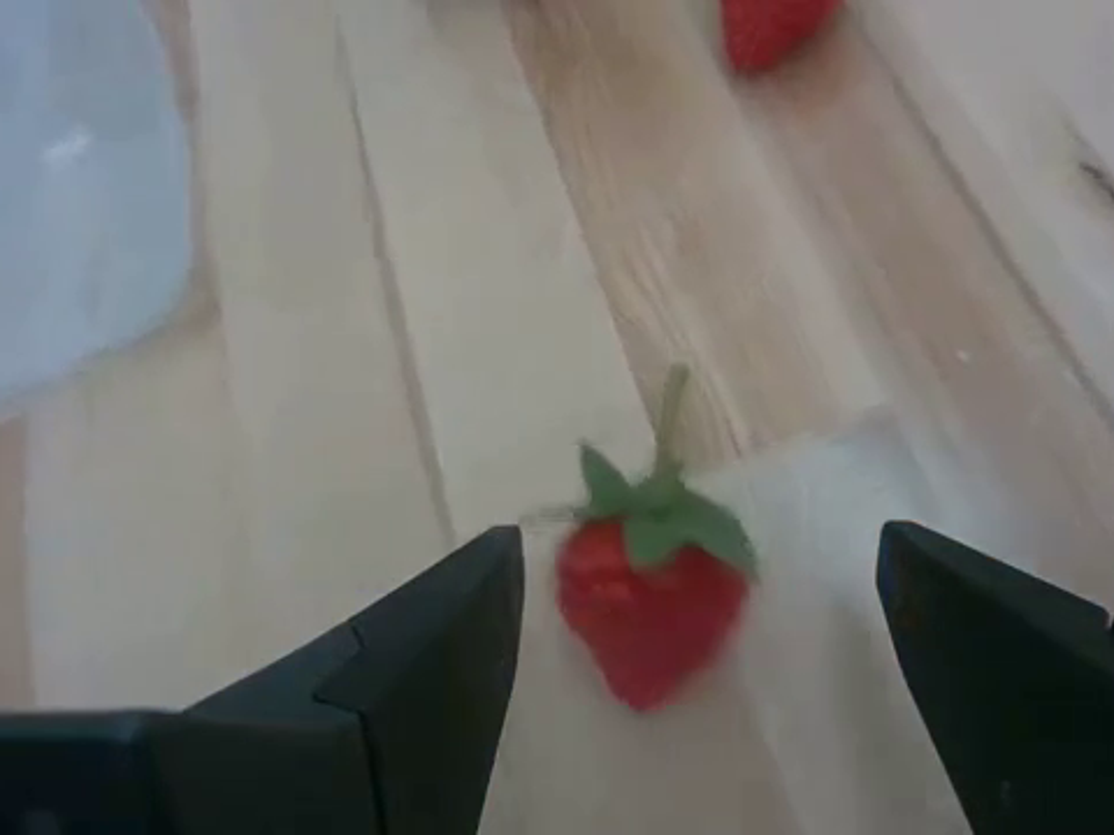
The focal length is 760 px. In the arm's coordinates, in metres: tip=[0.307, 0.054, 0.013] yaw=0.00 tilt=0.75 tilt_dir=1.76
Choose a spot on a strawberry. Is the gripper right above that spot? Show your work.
Strawberry: at (653, 590)
Spot straight below the gripper: (706, 549)
Offset right in the picture ≈ -0.008 m
Offset up in the picture ≈ -0.005 m
Picture right, in the arm's axes = (cos(yaw), sin(yaw)) = (cos(0.00), sin(0.00)) = (1.000, 0.000)
Picture up, in the arm's axes = (-sin(yaw), cos(yaw)) = (0.000, 1.000)
Move = offset right × picture right + offset up × picture up = -0.008 × (1.000, 0.000) + (-0.005) × (0.000, 1.000) = (-0.008, -0.005) m
New position = tip + move = (0.307, 0.054) + (-0.008, -0.005) = (0.299, 0.049) m
Length of the move = √((-0.008)² + (-0.005)²) = 0.009 m
Lined up (within 0.02 m)? 0.009 < 0.02, so yes
